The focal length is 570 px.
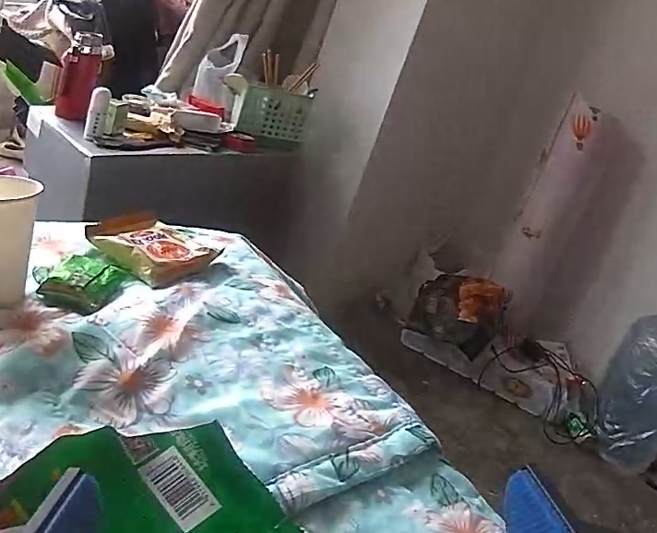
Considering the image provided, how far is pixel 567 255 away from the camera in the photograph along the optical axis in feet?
5.47

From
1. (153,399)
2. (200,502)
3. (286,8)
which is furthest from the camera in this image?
(286,8)

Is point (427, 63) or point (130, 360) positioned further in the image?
point (427, 63)

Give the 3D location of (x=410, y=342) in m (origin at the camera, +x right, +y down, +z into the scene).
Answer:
(0.226, 0.208, 1.547)

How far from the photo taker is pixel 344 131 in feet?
4.73

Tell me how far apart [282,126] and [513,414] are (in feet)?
3.14

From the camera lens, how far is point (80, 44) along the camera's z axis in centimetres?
106.2

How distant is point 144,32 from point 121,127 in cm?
50.8

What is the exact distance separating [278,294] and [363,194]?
986 mm

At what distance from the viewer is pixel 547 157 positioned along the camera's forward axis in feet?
4.83

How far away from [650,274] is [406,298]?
756 mm

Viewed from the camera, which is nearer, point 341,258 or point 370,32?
point 370,32

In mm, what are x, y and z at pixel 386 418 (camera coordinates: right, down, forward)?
(42, 108, 396)

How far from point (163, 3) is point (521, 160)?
1.22 m

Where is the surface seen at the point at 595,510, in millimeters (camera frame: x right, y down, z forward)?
(650, 567, 1158)

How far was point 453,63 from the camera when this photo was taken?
4.700ft

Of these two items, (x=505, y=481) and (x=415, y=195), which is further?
(x=415, y=195)

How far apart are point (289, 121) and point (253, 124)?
10.2cm

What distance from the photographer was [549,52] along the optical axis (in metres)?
1.64

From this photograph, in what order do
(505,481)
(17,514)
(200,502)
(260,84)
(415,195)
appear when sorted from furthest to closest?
1. (415,195)
2. (260,84)
3. (505,481)
4. (200,502)
5. (17,514)

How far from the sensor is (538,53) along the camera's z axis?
1.66 metres

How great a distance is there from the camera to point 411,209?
65.01 inches

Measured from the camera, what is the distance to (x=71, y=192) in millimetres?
1025
